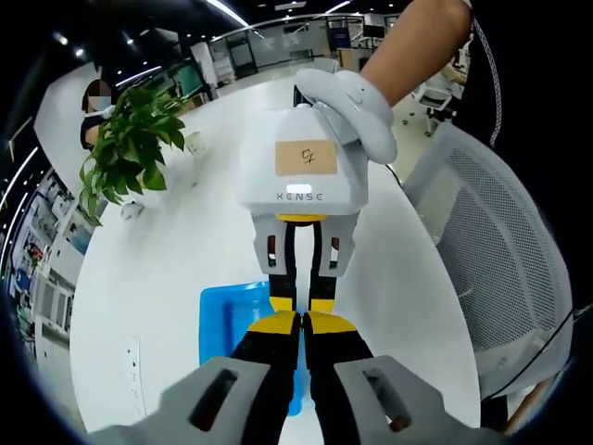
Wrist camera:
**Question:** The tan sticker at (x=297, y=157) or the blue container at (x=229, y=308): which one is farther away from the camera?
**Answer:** blue container

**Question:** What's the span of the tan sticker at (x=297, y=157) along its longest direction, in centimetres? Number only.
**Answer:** 2.5

